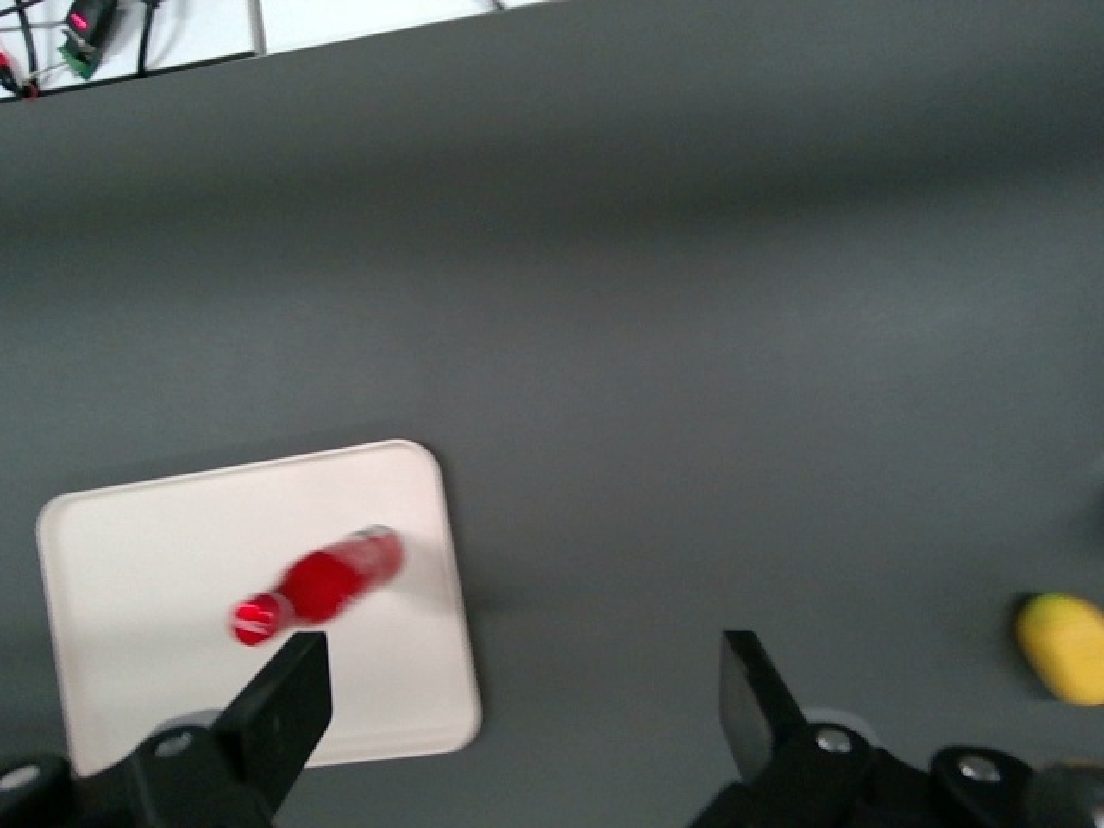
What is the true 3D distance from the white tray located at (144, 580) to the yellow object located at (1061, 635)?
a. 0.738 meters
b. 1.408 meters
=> a. 0.738 meters
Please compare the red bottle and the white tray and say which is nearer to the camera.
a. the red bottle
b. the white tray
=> a. the red bottle
